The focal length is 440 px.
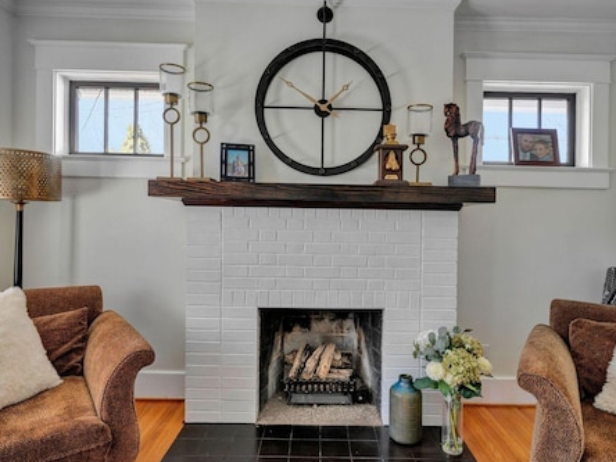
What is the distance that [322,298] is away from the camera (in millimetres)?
2439

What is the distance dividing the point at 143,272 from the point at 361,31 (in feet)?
6.46

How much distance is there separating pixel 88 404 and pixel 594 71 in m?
3.31

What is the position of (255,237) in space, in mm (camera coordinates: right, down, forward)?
(-284, 36, 2442)

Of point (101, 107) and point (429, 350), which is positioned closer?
point (429, 350)

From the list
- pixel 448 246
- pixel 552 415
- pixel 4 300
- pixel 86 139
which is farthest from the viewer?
pixel 86 139

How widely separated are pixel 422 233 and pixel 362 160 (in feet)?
1.76

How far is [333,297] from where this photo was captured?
7.99 ft

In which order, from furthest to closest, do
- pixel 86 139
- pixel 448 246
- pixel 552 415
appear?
1. pixel 86 139
2. pixel 448 246
3. pixel 552 415

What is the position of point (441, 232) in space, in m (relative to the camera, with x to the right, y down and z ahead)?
(0.75, 0.01, 2.42)

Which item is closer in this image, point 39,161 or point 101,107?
point 39,161

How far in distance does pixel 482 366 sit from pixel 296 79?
1.82m

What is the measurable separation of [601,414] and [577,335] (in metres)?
0.34

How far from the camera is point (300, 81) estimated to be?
250cm

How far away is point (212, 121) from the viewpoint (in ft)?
8.24

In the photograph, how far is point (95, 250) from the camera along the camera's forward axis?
280 centimetres

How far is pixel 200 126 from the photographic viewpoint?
2.41m

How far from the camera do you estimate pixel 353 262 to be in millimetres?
2433

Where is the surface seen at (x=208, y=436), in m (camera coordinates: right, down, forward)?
(-0.51, 1.06, 2.34)

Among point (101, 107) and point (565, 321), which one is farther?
point (101, 107)

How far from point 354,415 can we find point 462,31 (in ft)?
8.00

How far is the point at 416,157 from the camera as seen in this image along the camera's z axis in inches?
98.6

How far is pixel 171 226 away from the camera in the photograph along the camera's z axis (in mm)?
2792
